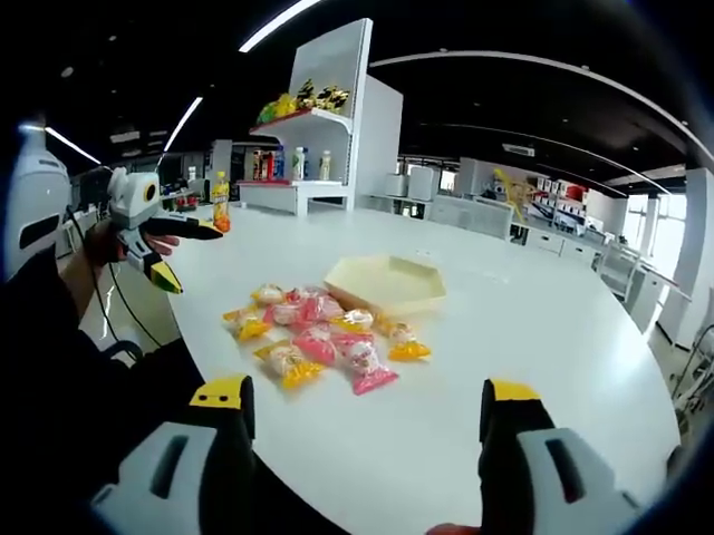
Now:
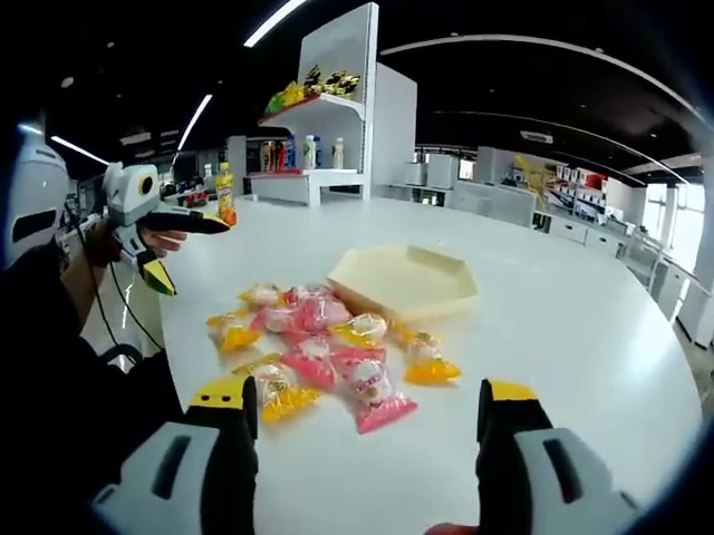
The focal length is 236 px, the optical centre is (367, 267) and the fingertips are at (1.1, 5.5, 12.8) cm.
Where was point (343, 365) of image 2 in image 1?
[342, 344]
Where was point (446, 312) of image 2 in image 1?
[420, 308]
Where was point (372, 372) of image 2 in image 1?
[364, 349]
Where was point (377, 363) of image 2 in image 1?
[368, 343]
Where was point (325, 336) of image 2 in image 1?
[326, 324]
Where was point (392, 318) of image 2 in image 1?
[377, 312]
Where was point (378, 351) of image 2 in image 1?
[368, 336]
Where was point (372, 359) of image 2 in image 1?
[363, 341]
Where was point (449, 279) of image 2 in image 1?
[423, 283]
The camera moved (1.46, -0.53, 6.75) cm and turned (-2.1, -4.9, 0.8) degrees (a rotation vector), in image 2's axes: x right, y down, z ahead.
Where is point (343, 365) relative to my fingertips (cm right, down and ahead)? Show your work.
Match in image 1: (342, 344)
Lens distortion: small
With the camera's turn undone = (342, 344) rotated by (2.1, 4.9, -0.8) degrees = (363, 334)
Disparity in y = 334 - 365 = -31 px
Pixels from centre = 334 - 267 = 67 px
Depth = (focal length · move down - pixels from centre · move ahead) / disparity = (236 · (-0.53) - 67 · 6.75) / (-31) = (-125.08 - 452.25) / (-31) = -577.33 / (-31) = 18.6 cm
Right of the camera ≈ -2.1 cm
Down from the camera ≈ 8.2 cm
Offset = (right, down, depth) - fingertips = (-2.1, 8.2, 18.6) - (1.1, 5.5, 12.8) = (-3.2, 2.7, 5.8) cm
If I closed now, would that point be between the fingertips? no
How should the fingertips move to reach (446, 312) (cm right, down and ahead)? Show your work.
Match in image 1: (420, 308)
Lens distortion: too large to triangulate
Depth ≈ 26.6 cm
Right of the camera ≈ 9.4 cm
Down from the camera ≈ 5.3 cm
Offset = (right, down, depth) - fingertips = (9.4, 5.3, 26.6) - (1.1, 5.5, 12.8) = (8.3, -0.2, 13.8) cm
If I closed now, would that point be between the fingertips? no
